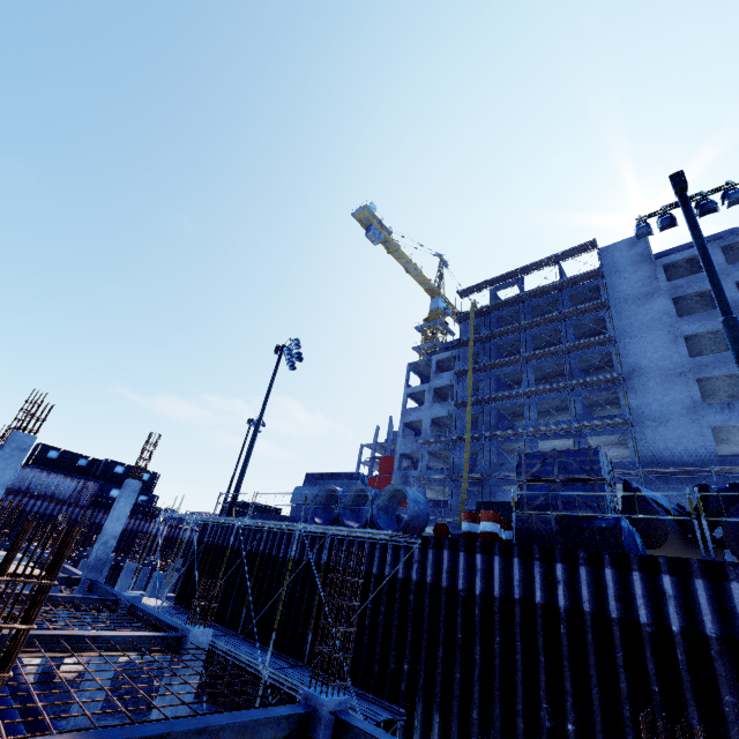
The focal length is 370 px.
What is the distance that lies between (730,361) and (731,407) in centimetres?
364

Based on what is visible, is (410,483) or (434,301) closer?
(410,483)

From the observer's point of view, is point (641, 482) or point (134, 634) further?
point (641, 482)

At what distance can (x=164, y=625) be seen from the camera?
10.6m

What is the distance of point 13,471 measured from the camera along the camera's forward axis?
11039 mm

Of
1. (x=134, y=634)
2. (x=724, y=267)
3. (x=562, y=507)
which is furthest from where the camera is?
(x=724, y=267)

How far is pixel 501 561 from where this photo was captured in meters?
9.51

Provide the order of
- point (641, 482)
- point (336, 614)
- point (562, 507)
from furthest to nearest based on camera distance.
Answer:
point (641, 482) → point (336, 614) → point (562, 507)

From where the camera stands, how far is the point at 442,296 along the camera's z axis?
71.4m

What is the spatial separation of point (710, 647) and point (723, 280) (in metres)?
35.3

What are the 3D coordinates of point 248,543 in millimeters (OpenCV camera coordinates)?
(-5404, 7782, 16547)

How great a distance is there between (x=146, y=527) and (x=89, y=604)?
31.6m

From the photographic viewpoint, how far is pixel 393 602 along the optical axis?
11.0 m

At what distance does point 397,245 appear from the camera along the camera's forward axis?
205 ft

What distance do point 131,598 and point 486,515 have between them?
1215 cm

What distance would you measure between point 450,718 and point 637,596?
17.1 ft

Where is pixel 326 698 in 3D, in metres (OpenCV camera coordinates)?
(-0.73, 5.53, 6.21)

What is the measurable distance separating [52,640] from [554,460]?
1255 centimetres

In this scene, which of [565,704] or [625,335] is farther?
[625,335]

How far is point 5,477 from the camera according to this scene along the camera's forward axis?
10891 millimetres

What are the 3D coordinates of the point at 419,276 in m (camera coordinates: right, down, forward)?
(9.25, -17.12, 68.06)

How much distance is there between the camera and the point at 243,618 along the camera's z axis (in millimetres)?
14430

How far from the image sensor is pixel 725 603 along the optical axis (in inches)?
268
